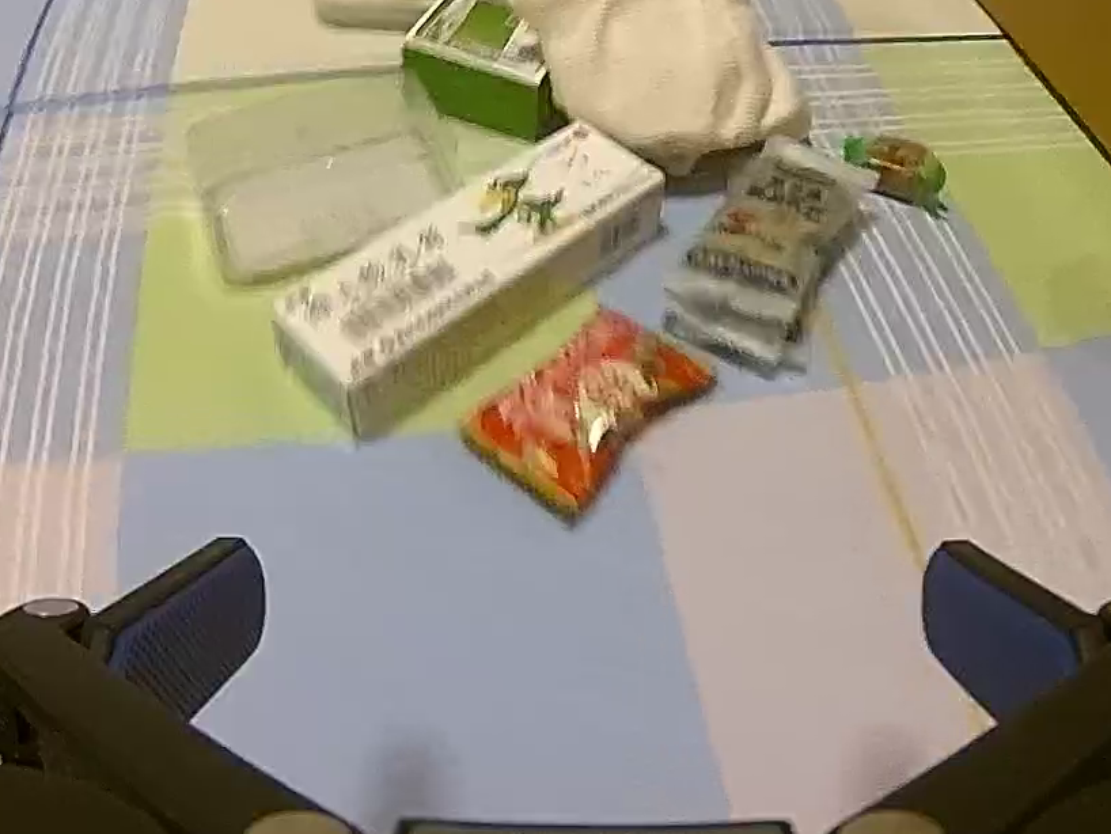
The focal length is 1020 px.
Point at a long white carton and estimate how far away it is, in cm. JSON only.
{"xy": [414, 307], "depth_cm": 27.8}
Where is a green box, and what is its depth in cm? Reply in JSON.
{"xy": [474, 56], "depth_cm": 35.0}
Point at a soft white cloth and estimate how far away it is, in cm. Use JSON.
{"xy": [656, 50], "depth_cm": 33.2}
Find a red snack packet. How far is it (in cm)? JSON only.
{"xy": [557, 429], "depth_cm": 27.2}
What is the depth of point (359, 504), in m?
0.265
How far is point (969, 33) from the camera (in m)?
0.436
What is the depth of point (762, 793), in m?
0.221
